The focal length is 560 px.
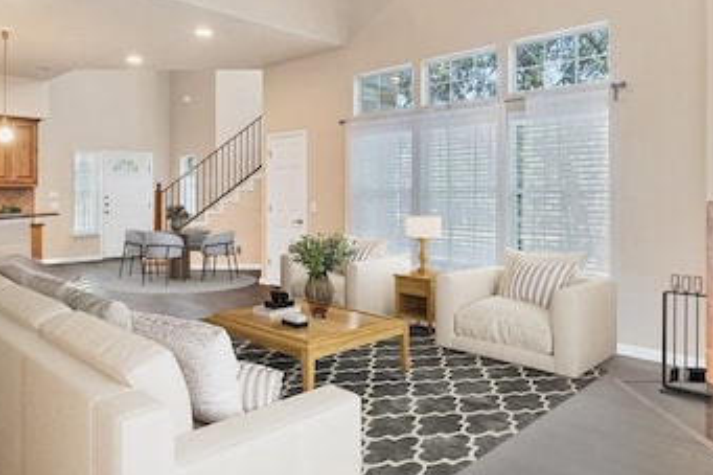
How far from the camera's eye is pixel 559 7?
193 inches

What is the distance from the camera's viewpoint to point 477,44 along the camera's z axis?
552 centimetres

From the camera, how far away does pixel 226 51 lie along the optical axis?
6715 millimetres

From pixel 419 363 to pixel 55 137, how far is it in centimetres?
852

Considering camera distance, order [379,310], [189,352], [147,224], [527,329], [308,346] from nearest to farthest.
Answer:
1. [189,352]
2. [308,346]
3. [527,329]
4. [379,310]
5. [147,224]

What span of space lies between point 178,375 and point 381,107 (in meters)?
5.22

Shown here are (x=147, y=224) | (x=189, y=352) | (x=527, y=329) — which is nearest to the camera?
(x=189, y=352)

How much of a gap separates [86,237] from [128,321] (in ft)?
30.1

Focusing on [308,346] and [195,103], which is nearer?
[308,346]

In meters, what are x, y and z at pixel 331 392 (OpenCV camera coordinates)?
(-0.09, 0.57, 2.12)

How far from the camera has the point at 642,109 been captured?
4.47m

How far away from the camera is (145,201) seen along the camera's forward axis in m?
11.2

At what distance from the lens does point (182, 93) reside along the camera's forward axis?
37.5 ft

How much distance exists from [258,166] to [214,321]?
633 cm

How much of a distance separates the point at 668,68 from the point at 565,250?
168 centimetres

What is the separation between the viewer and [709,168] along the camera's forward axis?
155 inches

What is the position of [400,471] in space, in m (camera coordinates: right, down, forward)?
(0.20, 1.08, 2.68)

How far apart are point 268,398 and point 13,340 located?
3.28 ft

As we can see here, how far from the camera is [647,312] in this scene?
180 inches

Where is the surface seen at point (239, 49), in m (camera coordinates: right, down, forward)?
(-1.43, -2.30, 6.66)

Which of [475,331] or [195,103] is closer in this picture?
[475,331]

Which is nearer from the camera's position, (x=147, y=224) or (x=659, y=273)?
(x=659, y=273)

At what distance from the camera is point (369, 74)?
6575mm
